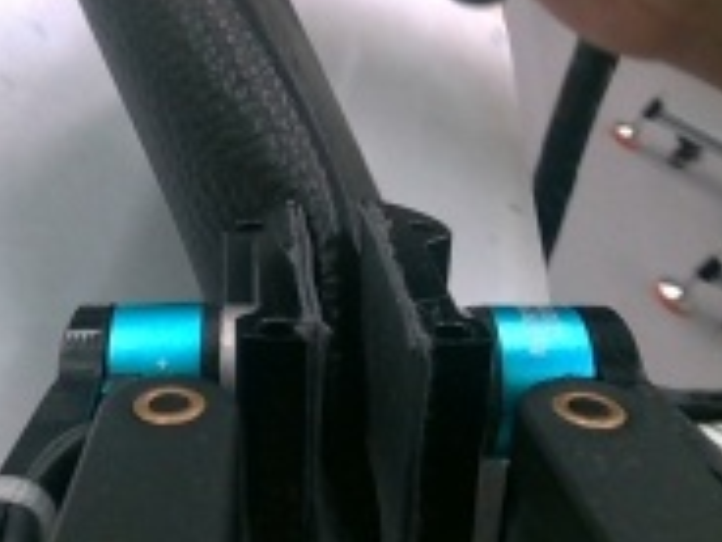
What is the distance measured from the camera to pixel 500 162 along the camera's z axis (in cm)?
31.2

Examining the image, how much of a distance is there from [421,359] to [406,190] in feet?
0.63

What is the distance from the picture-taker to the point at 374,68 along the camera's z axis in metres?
0.32

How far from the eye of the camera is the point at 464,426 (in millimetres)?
84

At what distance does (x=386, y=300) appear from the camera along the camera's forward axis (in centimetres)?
9.4

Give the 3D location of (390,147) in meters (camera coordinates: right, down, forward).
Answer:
(0.009, -0.041, 0.284)

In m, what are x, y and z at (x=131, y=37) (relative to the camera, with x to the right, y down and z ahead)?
(-0.037, -0.038, 0.134)

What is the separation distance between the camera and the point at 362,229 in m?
0.11

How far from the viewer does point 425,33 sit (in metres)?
0.36

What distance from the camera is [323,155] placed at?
0.13 meters

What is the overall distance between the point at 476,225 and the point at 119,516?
22.5 cm

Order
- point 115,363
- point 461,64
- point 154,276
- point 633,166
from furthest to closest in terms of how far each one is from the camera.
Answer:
point 633,166, point 461,64, point 154,276, point 115,363

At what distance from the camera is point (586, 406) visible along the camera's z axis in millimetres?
79

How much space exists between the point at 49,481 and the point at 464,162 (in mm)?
241

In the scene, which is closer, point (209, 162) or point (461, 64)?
point (209, 162)

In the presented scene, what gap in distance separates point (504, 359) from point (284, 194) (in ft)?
0.15

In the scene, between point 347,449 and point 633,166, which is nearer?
point 347,449

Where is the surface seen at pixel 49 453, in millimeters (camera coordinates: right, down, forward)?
(-29, 17, 76)

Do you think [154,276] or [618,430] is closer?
[618,430]

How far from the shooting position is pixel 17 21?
0.767 feet

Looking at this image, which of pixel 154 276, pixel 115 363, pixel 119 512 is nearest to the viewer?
pixel 119 512

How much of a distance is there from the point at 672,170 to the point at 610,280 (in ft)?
1.88

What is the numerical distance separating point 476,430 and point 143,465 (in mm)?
34
